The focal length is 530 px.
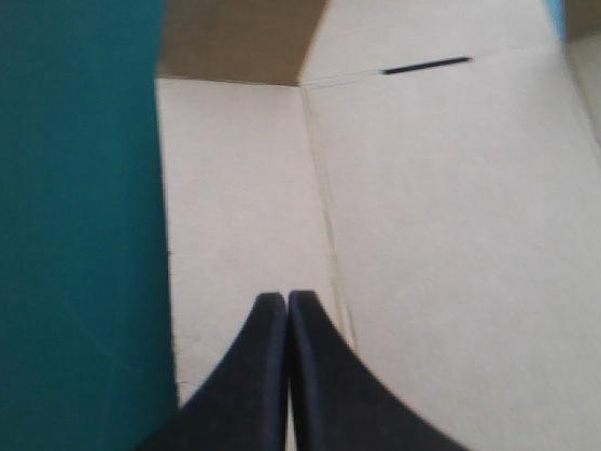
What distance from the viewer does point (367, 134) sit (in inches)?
14.24

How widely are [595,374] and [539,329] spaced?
3.6 cm

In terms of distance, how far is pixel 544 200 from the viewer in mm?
340

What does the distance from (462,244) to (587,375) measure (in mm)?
96

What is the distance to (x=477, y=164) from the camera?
349 millimetres

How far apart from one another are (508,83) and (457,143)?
0.056 meters

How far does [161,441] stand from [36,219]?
0.340 m

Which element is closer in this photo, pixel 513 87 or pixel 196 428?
pixel 196 428

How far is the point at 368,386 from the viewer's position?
0.081m

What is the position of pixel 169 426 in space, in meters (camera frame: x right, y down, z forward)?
(-0.017, 0.026, 0.071)

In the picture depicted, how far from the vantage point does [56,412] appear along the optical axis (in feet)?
1.090

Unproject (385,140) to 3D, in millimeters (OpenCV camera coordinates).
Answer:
(57, -58, 360)

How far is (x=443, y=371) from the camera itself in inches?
12.62

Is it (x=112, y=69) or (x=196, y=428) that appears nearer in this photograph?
(x=196, y=428)

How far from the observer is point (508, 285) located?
330mm

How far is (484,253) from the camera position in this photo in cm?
33.5

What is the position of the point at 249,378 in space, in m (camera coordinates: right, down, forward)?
(-0.008, 0.023, 0.083)

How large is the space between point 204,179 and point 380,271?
0.130 meters

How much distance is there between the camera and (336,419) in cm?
7.2

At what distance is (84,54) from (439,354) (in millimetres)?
328
